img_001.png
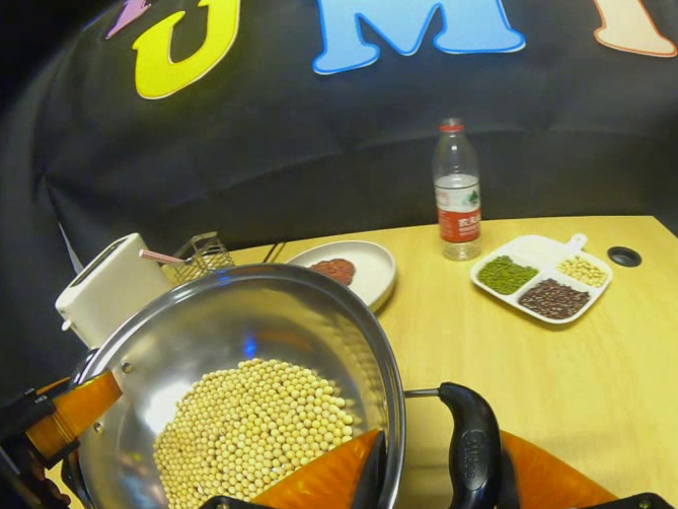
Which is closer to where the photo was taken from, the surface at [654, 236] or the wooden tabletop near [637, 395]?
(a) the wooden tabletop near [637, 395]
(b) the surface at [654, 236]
(a) the wooden tabletop near [637, 395]
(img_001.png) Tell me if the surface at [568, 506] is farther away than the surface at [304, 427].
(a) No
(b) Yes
(a) No
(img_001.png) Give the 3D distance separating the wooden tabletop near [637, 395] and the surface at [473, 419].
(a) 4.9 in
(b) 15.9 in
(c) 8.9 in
(c) 8.9 in
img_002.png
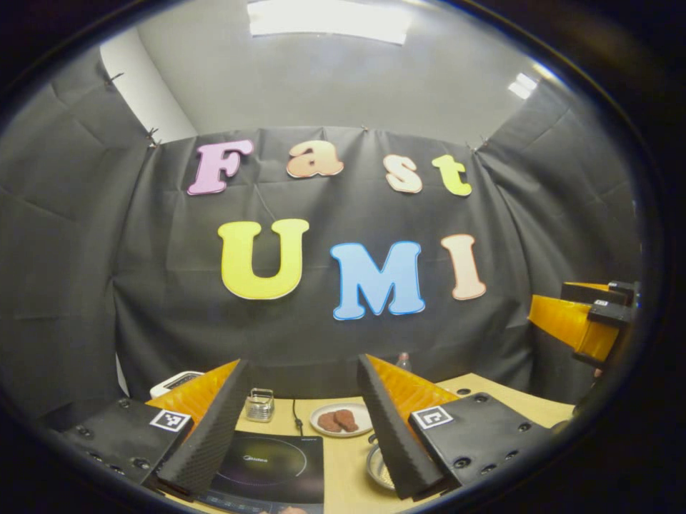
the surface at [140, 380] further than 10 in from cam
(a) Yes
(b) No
(a) Yes
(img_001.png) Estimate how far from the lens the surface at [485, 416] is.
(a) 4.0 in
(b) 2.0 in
(a) 4.0 in
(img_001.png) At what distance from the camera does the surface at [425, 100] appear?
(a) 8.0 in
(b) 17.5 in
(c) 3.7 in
(b) 17.5 in
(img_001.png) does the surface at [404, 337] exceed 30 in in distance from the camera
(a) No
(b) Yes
(a) No
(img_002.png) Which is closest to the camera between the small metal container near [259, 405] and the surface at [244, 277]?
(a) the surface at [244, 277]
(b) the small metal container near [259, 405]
(b) the small metal container near [259, 405]
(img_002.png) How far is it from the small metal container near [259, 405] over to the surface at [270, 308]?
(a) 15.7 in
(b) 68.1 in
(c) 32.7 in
(a) 15.7 in
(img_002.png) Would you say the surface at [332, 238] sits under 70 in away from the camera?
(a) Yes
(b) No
(a) Yes
